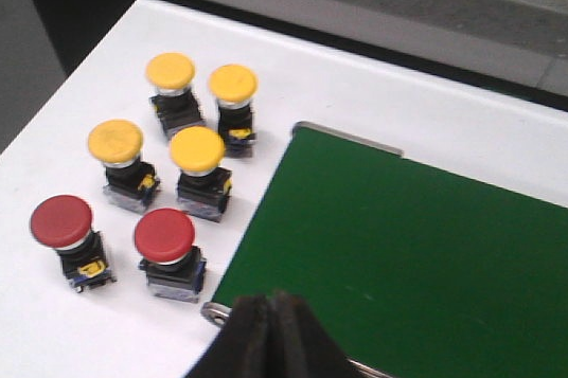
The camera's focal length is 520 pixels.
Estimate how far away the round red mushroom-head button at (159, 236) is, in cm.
31.7
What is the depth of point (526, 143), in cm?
45.4
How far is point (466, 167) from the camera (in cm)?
43.9
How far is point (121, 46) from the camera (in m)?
0.523
